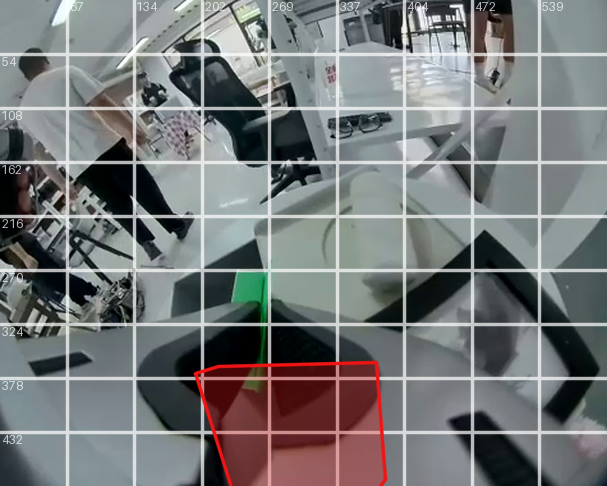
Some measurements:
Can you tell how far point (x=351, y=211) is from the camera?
Roughly 16.3 cm
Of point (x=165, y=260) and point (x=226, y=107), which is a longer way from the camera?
Point (x=165, y=260)
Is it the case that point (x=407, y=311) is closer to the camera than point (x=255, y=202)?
Yep
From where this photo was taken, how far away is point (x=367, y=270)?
Roughly 11.6 cm
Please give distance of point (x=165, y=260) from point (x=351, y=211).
Roughly 178.7 cm
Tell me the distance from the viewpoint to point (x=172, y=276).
Roughly 129.1 cm
